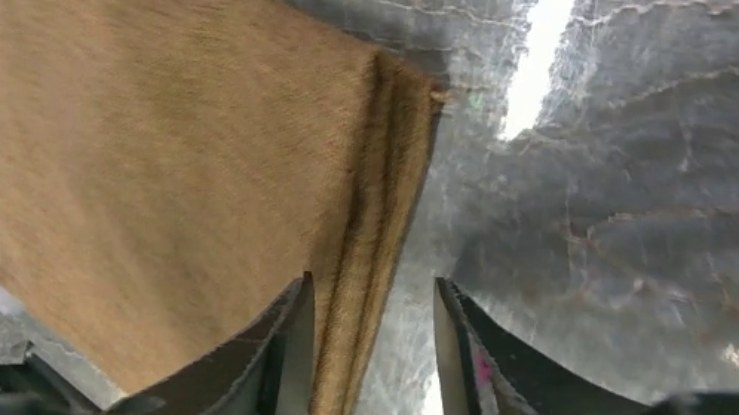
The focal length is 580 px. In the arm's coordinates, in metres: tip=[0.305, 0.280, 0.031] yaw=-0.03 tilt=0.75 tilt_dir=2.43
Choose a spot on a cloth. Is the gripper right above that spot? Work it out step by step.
Cloth: at (187, 144)
Where the gripper would land: (407, 267)
Error right in the picture ≈ -0.077 m
Error up in the picture ≈ 0.025 m
Picture right, in the arm's axes = (cos(yaw), sin(yaw)) = (cos(-0.03), sin(-0.03)) = (1.000, -0.030)
Picture up, in the arm's axes = (-sin(yaw), cos(yaw)) = (0.030, 1.000)
Move = error right × picture right + error up × picture up = -0.077 × (1.000, -0.030) + 0.025 × (0.030, 1.000) = (-0.076, 0.027) m
Goal = tip + move = (0.305, 0.280) + (-0.076, 0.027) = (0.229, 0.307) m
Distance to move = √((-0.076)² + 0.027²) = 0.081 m
Lined up (within 0.02 m)? 0.081 ≥ 0.02, so no
